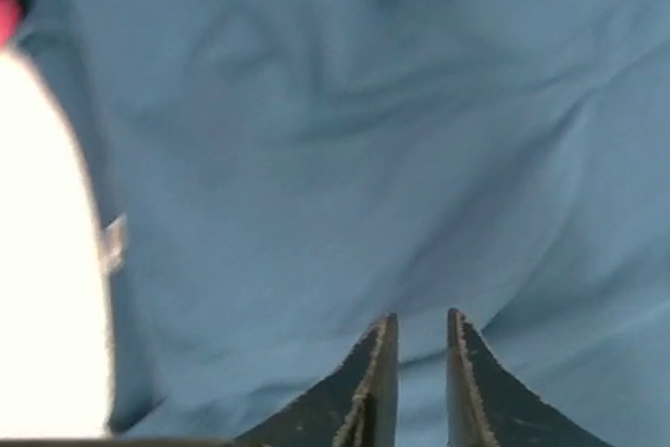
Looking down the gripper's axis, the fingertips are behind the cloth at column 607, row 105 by 13.4 centimetres.
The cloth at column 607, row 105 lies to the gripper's right.
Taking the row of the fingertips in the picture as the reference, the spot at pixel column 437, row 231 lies above it.
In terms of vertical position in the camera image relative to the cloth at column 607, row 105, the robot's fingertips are further down.
